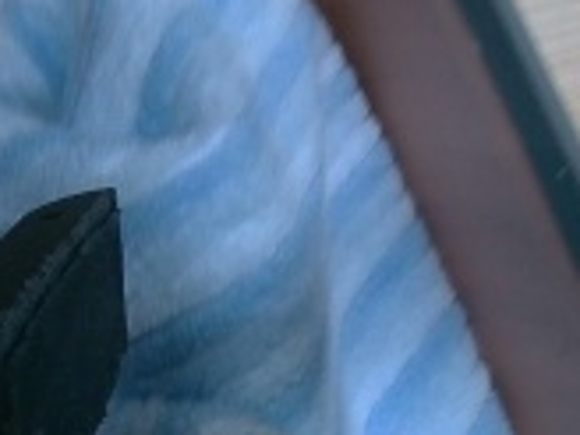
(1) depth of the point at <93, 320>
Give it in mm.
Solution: 87
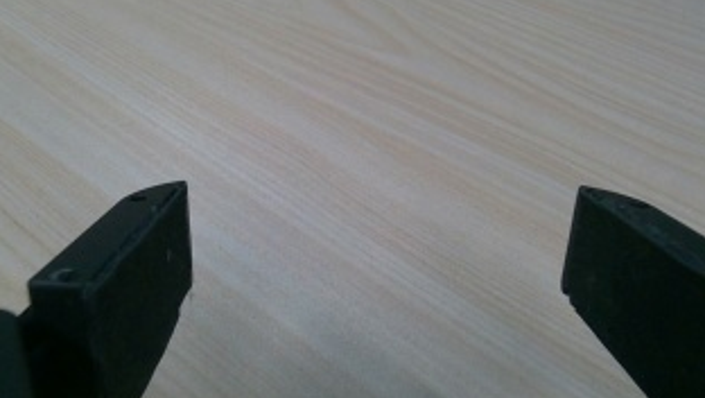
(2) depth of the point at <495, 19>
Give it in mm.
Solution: 244
